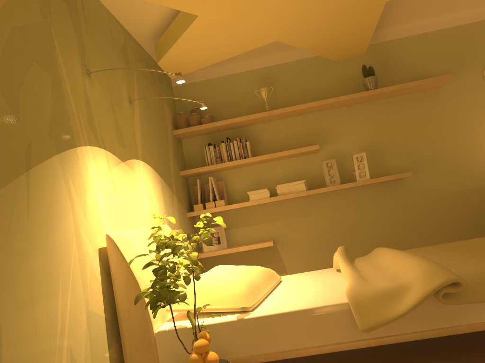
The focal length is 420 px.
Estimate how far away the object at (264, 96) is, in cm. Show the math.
Edges: (265, 87), (266, 111)
Physical size ≈ 23.5 cm
Size in pixels = √((266 - 265)² + (111 - 87)²) = 24 px
Depth = focal length · physical size / size in pixels = 420 · 23.5 / 24 = 411.2 cm
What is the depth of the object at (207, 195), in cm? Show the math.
Edges: (209, 184), (210, 208)
Physical size ≈ 24.2 cm
Size in pixels = √((210 - 209)² + (208 - 184)²) = 24 px
Depth = focal length · physical size / size in pixels = 420 · 24.2 / 24 = 423.5 cm
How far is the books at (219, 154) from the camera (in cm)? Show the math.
Edges: (218, 145), (220, 163)
Physical size ≈ 17.5 cm
Size in pixels = √((220 - 218)² + (163 - 145)²) = 18 px
Depth = focal length · physical size / size in pixels = 420 · 17.5 / 18 = 408.3 cm
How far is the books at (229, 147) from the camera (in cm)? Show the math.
Edges: (228, 137), (231, 161)
Physical size ≈ 23.7 cm
Size in pixels = √((231 - 228)² + (161 - 137)²) = 24 px
Depth = focal length · physical size / size in pixels = 420 · 23.7 / 24 = 414.8 cm
